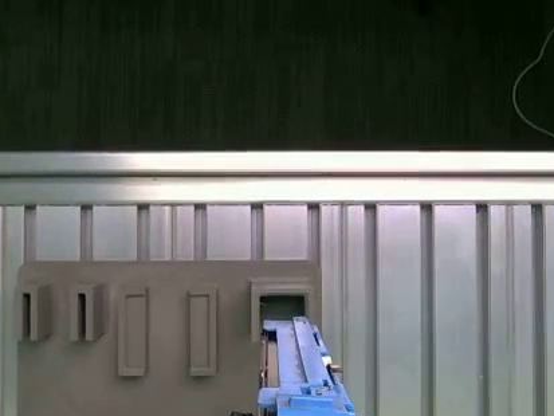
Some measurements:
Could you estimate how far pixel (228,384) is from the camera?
Approx. 358 millimeters.
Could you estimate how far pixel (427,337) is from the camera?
Approx. 374 millimeters.
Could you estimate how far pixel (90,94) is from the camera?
Approx. 1192 millimeters.
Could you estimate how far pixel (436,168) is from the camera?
Approx. 376 millimeters.
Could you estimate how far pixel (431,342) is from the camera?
Approx. 374 millimeters.
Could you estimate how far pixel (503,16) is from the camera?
Approx. 1232 millimeters.
